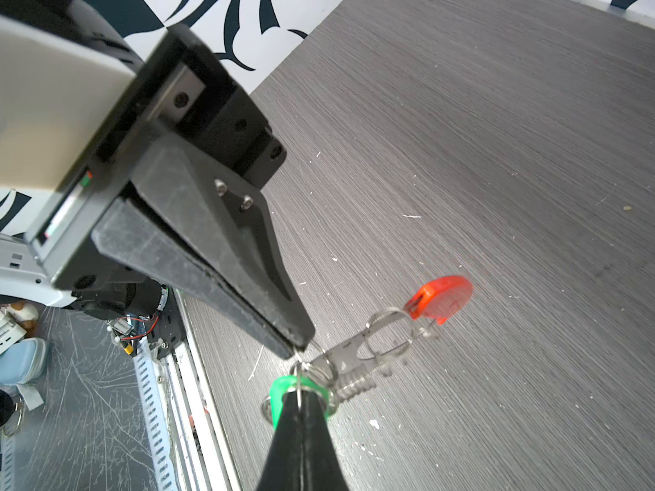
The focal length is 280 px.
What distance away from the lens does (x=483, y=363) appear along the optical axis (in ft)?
0.991

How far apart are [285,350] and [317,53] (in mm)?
587

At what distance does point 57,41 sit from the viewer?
67mm

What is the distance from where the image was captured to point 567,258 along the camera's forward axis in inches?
12.11

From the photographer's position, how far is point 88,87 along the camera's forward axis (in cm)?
7.9

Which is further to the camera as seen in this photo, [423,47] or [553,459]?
[423,47]

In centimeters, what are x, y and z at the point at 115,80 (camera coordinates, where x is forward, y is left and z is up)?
(8.5, 7.0, 5.1)

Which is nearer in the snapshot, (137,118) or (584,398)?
(137,118)

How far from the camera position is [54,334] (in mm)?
555

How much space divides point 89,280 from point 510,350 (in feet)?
1.166

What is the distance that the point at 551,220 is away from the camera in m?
0.324

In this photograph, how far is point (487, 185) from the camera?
35.8 centimetres

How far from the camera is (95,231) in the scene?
8.6cm

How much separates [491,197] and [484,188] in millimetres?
13

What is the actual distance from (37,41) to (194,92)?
0.149ft

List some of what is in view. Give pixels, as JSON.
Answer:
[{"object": "green tag", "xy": [278, 388]}]

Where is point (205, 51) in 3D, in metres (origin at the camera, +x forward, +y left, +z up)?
(0.095, 0.044, 0.065)

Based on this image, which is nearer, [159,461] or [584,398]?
[584,398]
